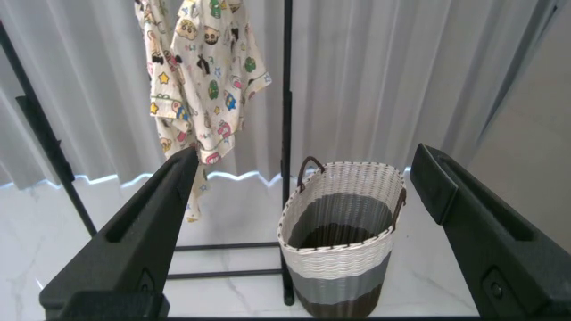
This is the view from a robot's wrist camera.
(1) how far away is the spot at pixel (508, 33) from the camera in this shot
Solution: 52.7 in.
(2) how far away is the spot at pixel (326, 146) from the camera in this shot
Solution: 64.3 in.
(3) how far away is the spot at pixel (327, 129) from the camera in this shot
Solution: 61.7 in.
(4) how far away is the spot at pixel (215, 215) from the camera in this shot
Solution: 56.6 in.
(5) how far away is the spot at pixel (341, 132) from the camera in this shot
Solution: 62.7 in.
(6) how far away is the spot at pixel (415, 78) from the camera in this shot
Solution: 57.1 in.
